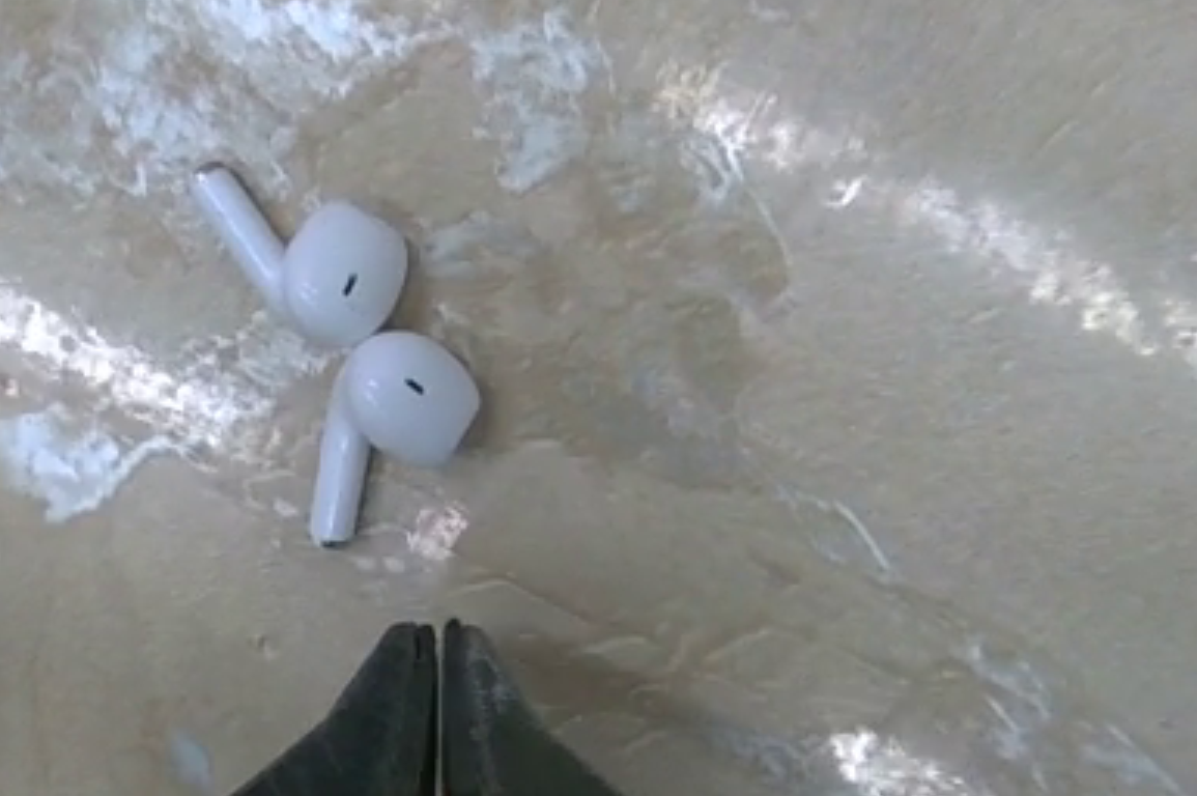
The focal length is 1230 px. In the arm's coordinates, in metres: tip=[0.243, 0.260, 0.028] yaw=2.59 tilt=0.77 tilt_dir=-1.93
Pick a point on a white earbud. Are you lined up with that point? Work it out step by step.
White earbud: at (334, 281)
Where the gripper would land, going straight down: (432, 651)
Gap right in the image ≈ -0.012 m
Gap up in the image ≈ 0.044 m
Image right, in the arm's axes = (cos(yaw), sin(yaw)) = (cos(2.59), sin(2.59)) = (-0.852, 0.524)
Image up, in the arm's axes = (-sin(yaw), cos(yaw)) = (-0.524, -0.852)
Move = gap right * image right + gap up * image up = -0.012 * (-0.852, 0.524) + 0.044 * (-0.524, -0.852) = (-0.013, -0.044) m
Goal = tip + move = (0.243, 0.260) + (-0.013, -0.044) = (0.230, 0.216) m
Length of the move = sqrt((-0.013)^2 + (-0.044)^2) = 0.046 m
Lined up (within 0.02 m)? 0.046 >= 0.02, so no
